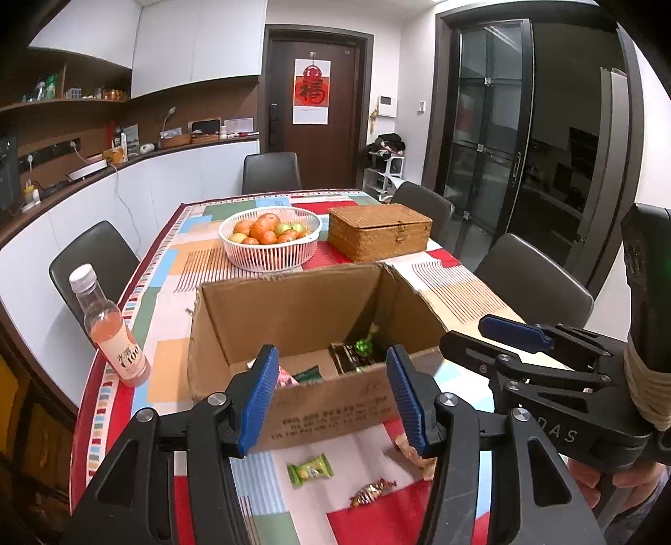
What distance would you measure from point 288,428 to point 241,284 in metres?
0.161

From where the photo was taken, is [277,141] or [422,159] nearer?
[422,159]

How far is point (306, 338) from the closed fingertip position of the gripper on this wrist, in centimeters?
23.5

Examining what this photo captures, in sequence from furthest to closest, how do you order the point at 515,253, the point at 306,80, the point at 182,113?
the point at 306,80 > the point at 182,113 > the point at 515,253

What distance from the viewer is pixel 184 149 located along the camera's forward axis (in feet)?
4.840

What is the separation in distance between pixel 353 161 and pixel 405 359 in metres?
2.525

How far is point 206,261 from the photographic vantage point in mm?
598

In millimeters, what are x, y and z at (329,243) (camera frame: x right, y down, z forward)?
(-7, -114, 701)

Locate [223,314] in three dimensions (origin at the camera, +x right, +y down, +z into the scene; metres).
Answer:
(-0.132, 0.035, 0.292)

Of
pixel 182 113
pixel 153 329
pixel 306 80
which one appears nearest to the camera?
pixel 153 329

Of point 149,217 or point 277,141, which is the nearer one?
point 149,217

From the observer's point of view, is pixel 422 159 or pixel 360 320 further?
pixel 422 159

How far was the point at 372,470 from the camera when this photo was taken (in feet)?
0.791

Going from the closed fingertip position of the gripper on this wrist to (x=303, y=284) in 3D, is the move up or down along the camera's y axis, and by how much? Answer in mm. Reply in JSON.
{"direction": "up", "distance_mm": 36}

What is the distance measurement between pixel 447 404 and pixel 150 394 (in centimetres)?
39.7

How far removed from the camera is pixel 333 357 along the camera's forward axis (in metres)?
0.370

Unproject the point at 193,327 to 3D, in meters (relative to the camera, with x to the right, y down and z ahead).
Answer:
(-0.128, 0.039, 0.211)

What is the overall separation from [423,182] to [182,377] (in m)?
2.059

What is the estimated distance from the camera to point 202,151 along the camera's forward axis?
153.8cm

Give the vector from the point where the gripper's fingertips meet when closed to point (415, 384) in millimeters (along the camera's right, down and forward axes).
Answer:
(31, 2, -43)

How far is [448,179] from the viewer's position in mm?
1738

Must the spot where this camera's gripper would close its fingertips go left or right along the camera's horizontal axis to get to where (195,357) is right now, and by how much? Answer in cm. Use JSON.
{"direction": "left", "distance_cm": 11.6}

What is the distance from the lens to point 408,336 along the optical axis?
0.296 metres

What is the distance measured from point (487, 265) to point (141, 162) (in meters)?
2.083

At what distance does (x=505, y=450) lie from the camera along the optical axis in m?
0.055

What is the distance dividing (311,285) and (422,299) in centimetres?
12.9

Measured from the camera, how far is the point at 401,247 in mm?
650
